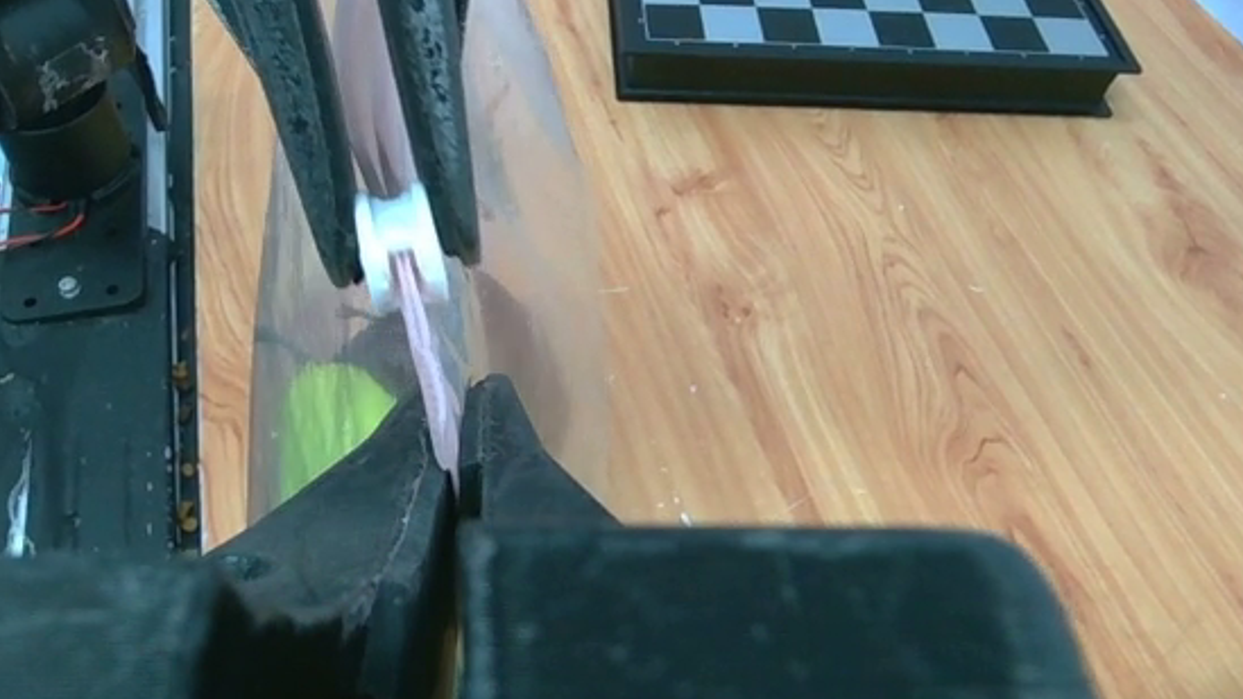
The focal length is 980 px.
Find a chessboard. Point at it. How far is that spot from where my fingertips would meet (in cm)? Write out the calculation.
Where the fingertips would meet: at (467, 388), depth ≈ 14.9 cm
Chessboard: at (779, 10), depth ≈ 60.9 cm
Ahead = object depth - fingertip depth = 60.9 - 14.9 = 46.0 cm
Right of the fingertips ≈ 17.8 cm
Down from the fingertips ≈ -18.2 cm
Distance = √(ahead² + right² + down²) = √(46.0² + 17.8² + (-18.2)²) = 52.6 cm
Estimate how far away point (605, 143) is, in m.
0.584
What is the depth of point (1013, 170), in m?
0.579
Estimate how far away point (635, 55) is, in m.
0.583
